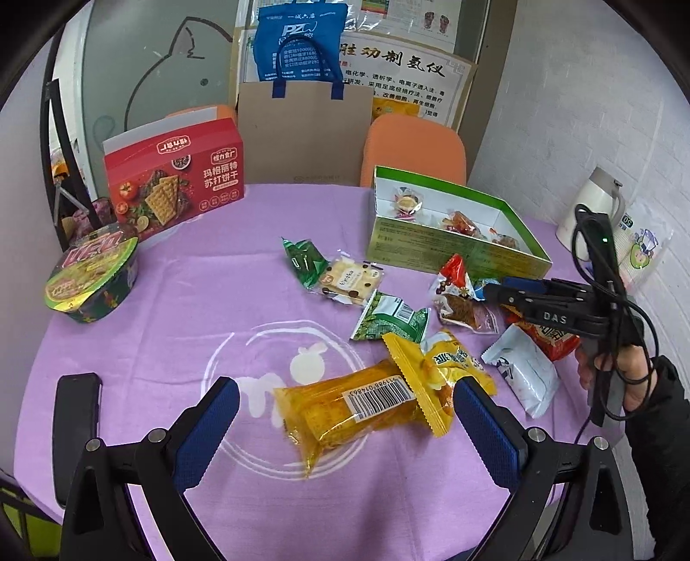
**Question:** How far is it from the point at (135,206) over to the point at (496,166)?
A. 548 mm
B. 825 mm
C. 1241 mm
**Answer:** C

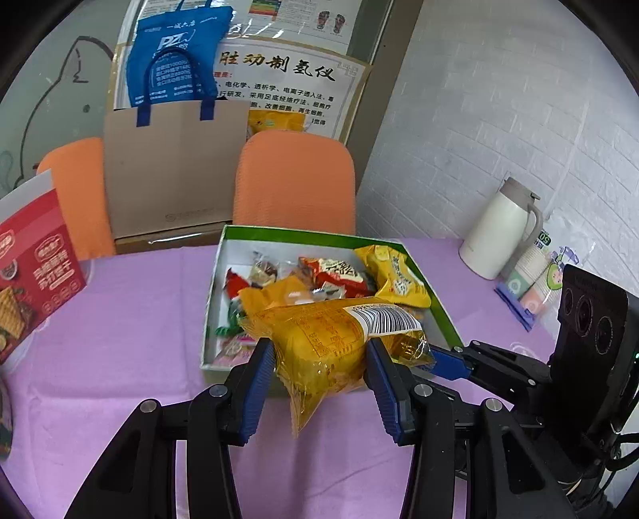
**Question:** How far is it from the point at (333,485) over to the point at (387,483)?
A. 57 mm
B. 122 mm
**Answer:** A

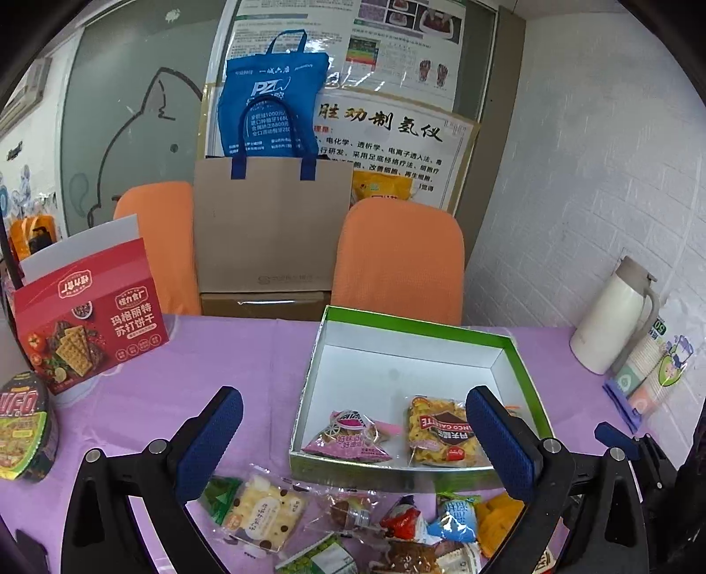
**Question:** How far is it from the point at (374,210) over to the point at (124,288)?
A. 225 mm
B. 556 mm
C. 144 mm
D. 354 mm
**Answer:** B

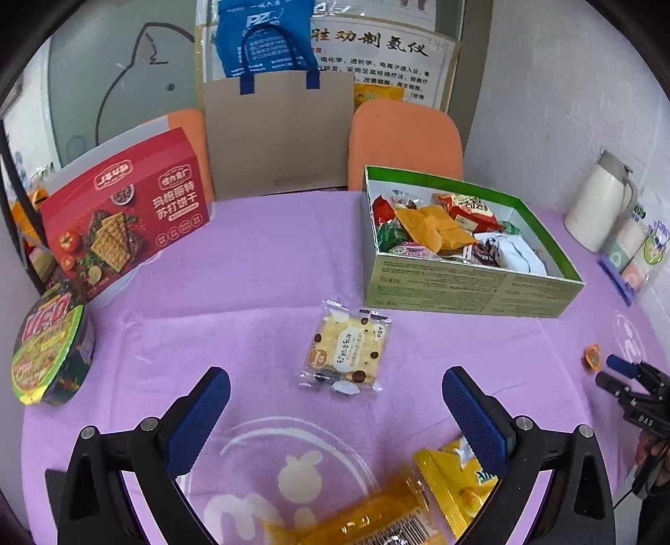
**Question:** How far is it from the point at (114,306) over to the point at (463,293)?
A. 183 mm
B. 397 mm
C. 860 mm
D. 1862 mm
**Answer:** B

